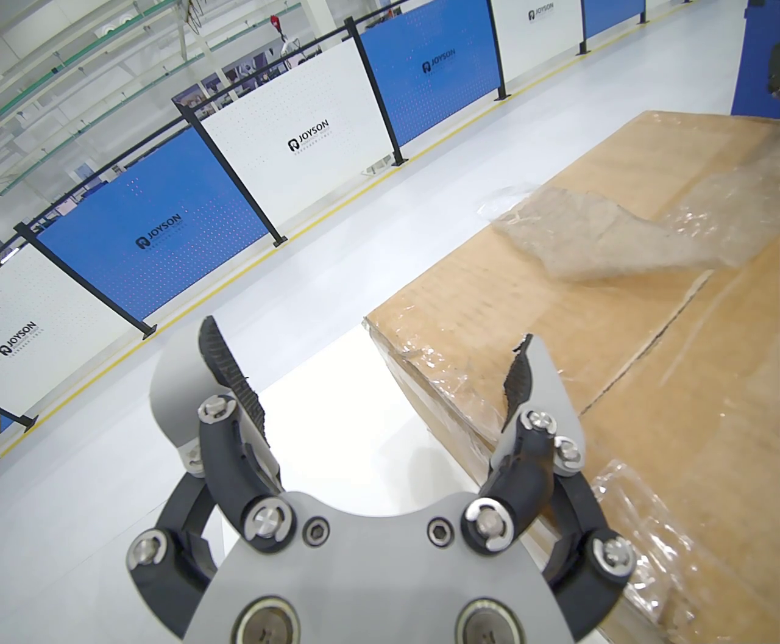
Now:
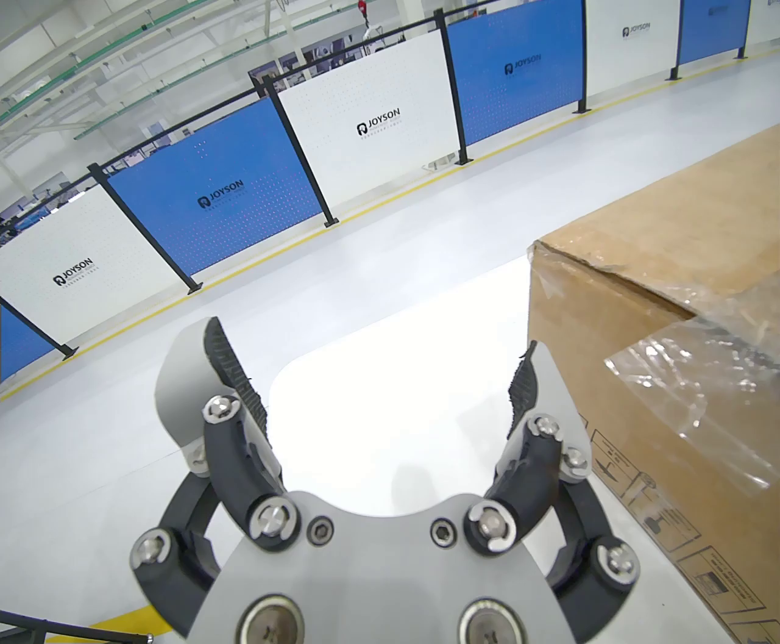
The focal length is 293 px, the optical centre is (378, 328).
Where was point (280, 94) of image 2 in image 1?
[207, 119]
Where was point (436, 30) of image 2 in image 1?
[350, 39]
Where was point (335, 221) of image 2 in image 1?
[283, 239]
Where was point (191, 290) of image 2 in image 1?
[146, 335]
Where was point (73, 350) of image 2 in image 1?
[33, 419]
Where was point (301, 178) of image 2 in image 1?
[241, 202]
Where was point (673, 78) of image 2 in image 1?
[582, 52]
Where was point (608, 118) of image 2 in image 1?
[528, 100]
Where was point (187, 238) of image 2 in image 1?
[133, 282]
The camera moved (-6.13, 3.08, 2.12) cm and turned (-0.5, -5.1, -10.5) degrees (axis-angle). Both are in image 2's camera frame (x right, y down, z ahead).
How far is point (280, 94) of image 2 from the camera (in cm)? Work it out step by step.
Match in image 1: (207, 119)
Lens distortion: too large to triangulate
Depth by eye: about 205.5 cm
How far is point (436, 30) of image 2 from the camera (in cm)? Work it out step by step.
Match in image 1: (350, 39)
Lens distortion: too large to triangulate
Depth by eye: about 210.4 cm
